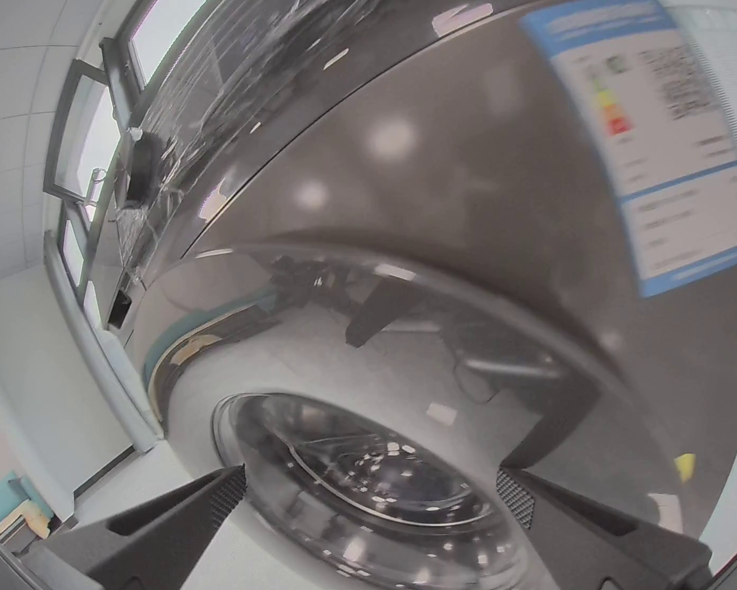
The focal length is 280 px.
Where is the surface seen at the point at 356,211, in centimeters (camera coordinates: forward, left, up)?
(11.1, 0.5, 3.4)

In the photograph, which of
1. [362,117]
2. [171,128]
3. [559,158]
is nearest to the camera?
[559,158]

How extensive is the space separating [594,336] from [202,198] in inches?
7.84

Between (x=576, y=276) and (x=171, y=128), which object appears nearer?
(x=576, y=276)

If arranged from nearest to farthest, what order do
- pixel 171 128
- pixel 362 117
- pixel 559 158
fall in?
pixel 559 158 < pixel 362 117 < pixel 171 128

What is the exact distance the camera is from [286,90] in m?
0.103

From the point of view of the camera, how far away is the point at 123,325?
0.792ft

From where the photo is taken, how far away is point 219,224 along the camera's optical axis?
0.141 metres

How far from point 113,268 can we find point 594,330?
1.175 ft

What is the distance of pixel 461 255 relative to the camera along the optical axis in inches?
3.97

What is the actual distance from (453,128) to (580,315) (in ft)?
0.270

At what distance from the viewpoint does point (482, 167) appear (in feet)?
0.293

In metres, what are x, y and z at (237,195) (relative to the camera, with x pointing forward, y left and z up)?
(0.130, 0.066, 0.052)

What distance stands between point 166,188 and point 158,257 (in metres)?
0.054

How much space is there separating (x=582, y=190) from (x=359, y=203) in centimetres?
8.2

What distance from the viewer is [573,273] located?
3.37 inches

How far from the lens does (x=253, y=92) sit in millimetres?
107

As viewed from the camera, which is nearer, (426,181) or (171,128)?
(426,181)

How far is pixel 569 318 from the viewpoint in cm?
9.0

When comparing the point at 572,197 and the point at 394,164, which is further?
the point at 394,164

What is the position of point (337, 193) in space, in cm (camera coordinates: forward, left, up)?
(11.2, 1.3, 4.2)

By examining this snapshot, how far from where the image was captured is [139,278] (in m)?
0.190

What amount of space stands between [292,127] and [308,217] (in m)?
0.041
